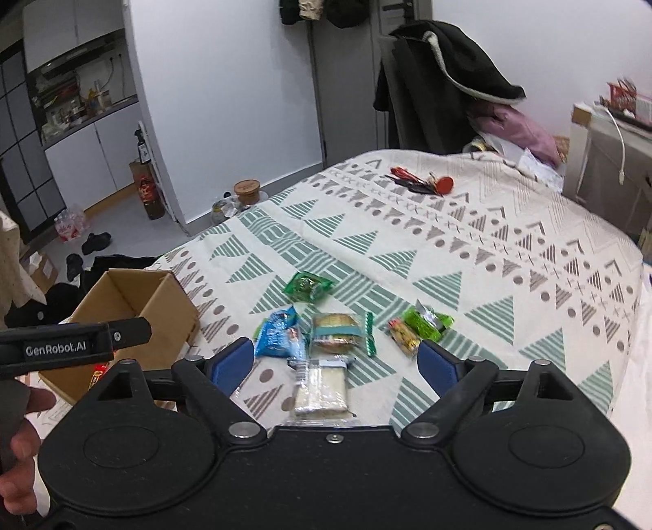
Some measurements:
The white pack at (322, 389) and the spot at (339, 106): which one is nearer to the camera? Use a full sentence.
Comparing how far the white pack at (322, 389) and the spot at (339, 106) are from the camera, the nearer is the white pack at (322, 389).
Which is farther out, the spot at (445, 32) or the spot at (524, 286)? Use a full sentence.
Comparing how far the spot at (445, 32) and the spot at (524, 286) are from the camera, the farther is the spot at (445, 32).
Please report the distance between the lens and the spot at (195, 233). Roughly is fine. Use a full sentence.
The depth of the spot at (195, 233) is 1.49 meters.
